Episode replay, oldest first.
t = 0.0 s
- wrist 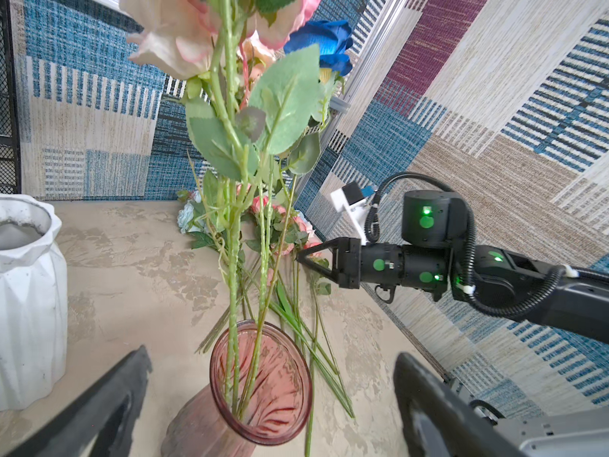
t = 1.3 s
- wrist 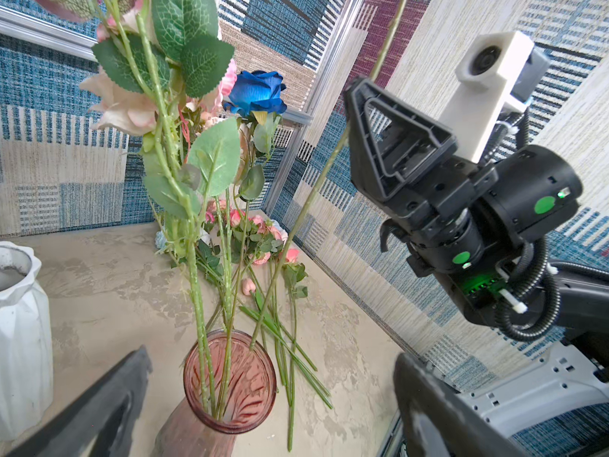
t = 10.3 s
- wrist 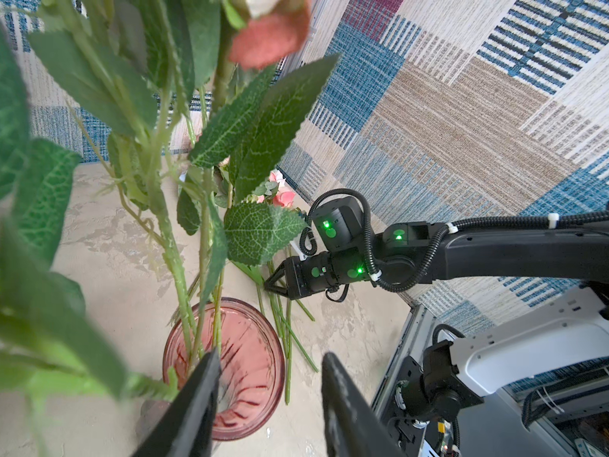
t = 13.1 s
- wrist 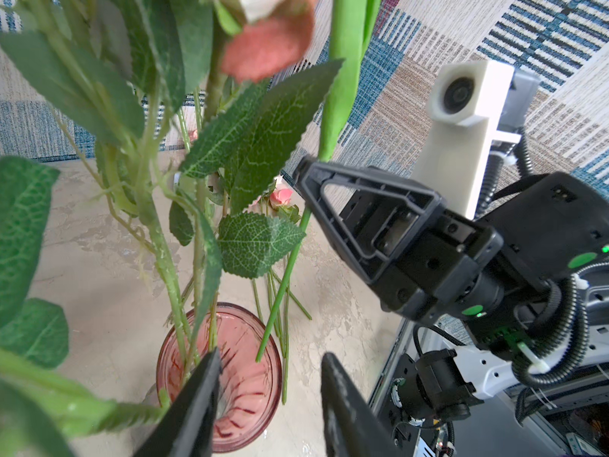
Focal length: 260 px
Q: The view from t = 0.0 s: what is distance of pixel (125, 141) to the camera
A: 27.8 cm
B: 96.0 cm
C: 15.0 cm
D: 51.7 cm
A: D
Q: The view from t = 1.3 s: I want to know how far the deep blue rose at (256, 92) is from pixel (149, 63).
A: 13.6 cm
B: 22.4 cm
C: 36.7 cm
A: A
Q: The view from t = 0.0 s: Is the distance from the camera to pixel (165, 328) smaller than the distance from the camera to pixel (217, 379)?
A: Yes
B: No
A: B
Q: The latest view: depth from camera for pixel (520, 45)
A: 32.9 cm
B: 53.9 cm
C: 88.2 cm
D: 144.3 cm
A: B
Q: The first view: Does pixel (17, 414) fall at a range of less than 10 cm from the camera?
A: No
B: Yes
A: A
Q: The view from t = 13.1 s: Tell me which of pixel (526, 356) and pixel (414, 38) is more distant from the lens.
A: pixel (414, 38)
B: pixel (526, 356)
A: A
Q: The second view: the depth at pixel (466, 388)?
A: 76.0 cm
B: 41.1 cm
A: A
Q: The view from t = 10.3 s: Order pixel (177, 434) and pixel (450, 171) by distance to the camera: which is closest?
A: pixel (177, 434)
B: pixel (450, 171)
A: A
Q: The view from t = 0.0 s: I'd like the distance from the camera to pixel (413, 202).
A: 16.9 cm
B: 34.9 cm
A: B
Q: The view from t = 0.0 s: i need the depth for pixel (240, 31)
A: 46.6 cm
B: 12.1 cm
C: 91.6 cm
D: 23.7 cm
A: B
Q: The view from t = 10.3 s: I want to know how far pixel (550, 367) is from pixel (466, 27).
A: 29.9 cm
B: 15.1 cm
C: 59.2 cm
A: C
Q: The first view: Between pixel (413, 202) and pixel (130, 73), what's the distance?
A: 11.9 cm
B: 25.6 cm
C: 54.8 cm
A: C
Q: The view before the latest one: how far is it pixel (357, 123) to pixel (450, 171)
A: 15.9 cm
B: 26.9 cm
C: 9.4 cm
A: B
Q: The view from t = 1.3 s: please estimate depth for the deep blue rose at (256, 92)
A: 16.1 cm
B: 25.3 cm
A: B
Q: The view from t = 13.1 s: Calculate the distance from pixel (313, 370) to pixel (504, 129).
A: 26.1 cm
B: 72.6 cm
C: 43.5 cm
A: C
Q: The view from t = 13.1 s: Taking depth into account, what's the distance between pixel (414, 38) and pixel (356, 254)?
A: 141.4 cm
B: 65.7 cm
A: B
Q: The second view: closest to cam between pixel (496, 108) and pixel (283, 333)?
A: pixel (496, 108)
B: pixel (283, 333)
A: A
